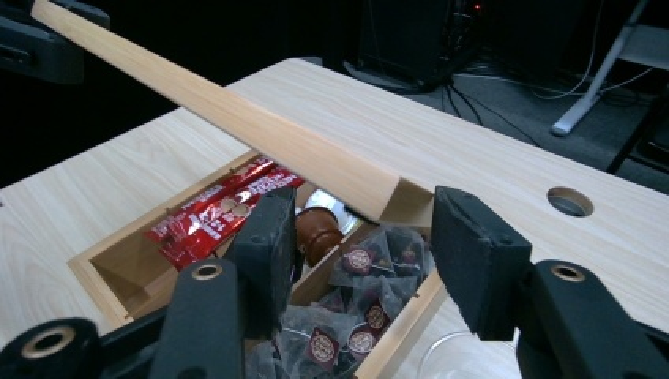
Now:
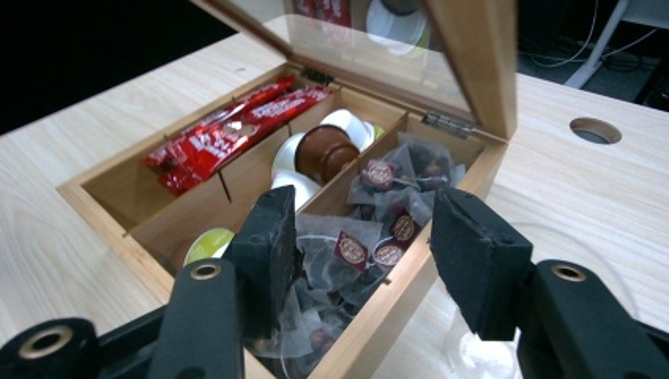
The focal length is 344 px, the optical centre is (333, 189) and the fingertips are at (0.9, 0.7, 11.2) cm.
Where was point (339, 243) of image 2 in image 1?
[311, 341]
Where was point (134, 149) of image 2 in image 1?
[138, 222]
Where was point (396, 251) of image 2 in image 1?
[369, 339]
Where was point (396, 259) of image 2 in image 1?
[369, 346]
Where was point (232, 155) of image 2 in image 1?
[227, 236]
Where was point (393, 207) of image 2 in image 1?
[368, 296]
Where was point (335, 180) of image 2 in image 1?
[319, 265]
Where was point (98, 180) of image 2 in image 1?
[105, 254]
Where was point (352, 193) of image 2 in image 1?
[335, 272]
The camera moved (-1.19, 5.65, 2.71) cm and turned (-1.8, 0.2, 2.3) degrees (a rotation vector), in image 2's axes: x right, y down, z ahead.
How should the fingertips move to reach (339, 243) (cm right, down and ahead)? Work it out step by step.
Same point in image 1: (311, 341)
Lens distortion: small
Without the rotation = (311, 341) rotated by (1.8, -0.2, -2.3) degrees = (316, 329)
Parallax in y = 329 − 243 = 86 px
Pixels from centre = 329 − 189 = 140 px
Depth = (focal length × move down − pixels from centre × move ahead) / parallax = (344 × 5.65 − 140 × 2.71) / 86 = (1943.6 − 379.4) / 86 = 1564.2 / 86 = 18.2 cm
Right of the camera = (x − centre x) × depth / focal length = (339 − 333) × 18.2 / 344 = 0.3 cm
Down from the camera = (y − centre y) × depth / focal length = (243 − 189) × 18.2 / 344 = 2.9 cm
From the fingertips = (right, down, depth) − fingertips = (0.3, 2.9, 18.2) − (0.9, 0.7, 11.2) = (-0.6, 2.2, 7.0) cm
Between the fingers? no
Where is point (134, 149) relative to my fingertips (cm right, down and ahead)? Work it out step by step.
Same point in image 1: (138, 222)
Lens distortion: small
Without the rotation = (138, 222) rotated by (1.8, -0.2, -2.3) degrees = (138, 219)
Parallax in y = 219 − 149 = 70 px
Pixels from centre = 219 − 189 = 30 px
Depth = (focal length × move down − pixels from centre × move ahead) / parallax = (344 × 5.65 − 30 × 2.71) / 70 = (1943.6 − 81.3) / 70 = 1862.3 / 70 = 26.6 cm
Right of the camera = (x − centre x) × depth / focal length = (134 − 333) × 26.6 / 344 = -15.4 cm
Down from the camera = (y − centre y) × depth / focal length = (149 − 189) × 26.6 / 344 = -3.1 cm
From the fingertips = (right, down, depth) − fingertips = (-15.4, -3.1, 26.6) − (0.9, 0.7, 11.2) = (-16.3, -3.8, 15.4) cm
Between the fingers? no
